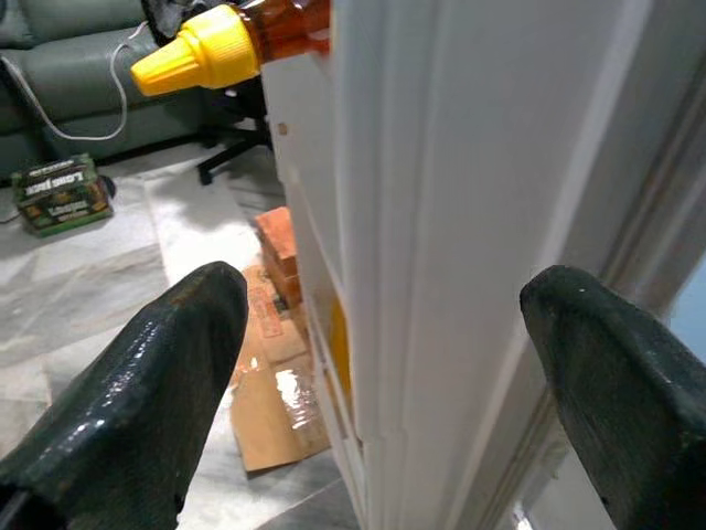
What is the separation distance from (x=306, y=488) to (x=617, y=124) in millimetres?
864

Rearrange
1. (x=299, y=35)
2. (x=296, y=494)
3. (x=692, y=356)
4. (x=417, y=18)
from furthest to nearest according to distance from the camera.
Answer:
1. (x=296, y=494)
2. (x=299, y=35)
3. (x=417, y=18)
4. (x=692, y=356)

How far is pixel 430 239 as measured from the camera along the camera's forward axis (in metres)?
0.170

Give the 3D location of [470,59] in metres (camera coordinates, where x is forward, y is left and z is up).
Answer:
(0.125, -0.033, 0.056)

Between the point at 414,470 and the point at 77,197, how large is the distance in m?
1.485

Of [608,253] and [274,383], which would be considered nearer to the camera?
[608,253]

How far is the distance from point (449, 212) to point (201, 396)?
0.112 metres

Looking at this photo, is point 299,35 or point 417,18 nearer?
point 417,18

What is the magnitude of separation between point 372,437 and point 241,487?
685 mm

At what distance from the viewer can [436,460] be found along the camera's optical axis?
1.036 feet

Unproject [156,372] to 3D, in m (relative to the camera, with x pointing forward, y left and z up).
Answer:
(0.063, 0.028, -0.016)

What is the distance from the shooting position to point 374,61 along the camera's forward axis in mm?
122

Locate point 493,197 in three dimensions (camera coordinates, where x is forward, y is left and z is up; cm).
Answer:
(15.9, -5.0, 2.2)

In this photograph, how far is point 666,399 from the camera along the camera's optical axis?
6.0 cm

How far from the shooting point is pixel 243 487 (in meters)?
0.843

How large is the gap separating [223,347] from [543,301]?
0.217 ft

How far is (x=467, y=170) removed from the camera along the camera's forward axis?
150 millimetres

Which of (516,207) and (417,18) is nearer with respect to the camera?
(417,18)

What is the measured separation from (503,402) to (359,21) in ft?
0.714

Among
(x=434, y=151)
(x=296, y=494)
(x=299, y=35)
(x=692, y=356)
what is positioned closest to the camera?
(x=692, y=356)

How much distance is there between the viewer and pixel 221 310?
0.275ft

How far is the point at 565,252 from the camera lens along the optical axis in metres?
0.174

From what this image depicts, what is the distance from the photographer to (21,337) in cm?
115.0
